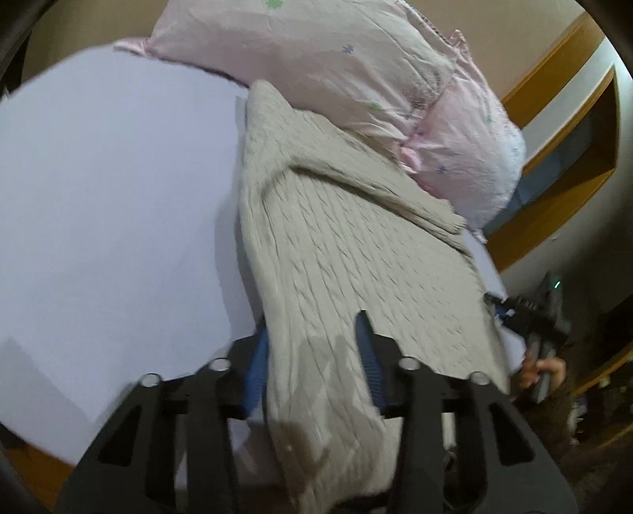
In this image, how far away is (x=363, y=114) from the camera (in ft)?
1.181

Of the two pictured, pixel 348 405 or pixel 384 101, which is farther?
pixel 384 101

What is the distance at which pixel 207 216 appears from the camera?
0.152 meters

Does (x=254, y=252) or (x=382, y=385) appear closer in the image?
(x=382, y=385)

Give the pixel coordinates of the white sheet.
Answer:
[119, 205]

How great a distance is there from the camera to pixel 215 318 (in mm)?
121

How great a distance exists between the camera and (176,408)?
6.2 cm

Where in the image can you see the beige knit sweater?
[336,253]

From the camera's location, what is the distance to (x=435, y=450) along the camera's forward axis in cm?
4.2

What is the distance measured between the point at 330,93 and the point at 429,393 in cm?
42.8

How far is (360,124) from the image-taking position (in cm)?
37.1

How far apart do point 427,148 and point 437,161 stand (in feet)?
0.145

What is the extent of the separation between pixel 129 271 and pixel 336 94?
400 millimetres

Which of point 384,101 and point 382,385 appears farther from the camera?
point 384,101

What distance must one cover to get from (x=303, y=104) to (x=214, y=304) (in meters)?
0.368

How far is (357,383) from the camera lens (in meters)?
0.126

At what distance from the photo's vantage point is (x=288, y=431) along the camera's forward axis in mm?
96

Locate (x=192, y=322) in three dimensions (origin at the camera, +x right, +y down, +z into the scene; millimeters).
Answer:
(-62, 32, 112)

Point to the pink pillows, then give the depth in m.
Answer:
(336, 67), 0.311 m

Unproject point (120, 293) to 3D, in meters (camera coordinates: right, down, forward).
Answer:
(-0.097, 0.017, 0.094)
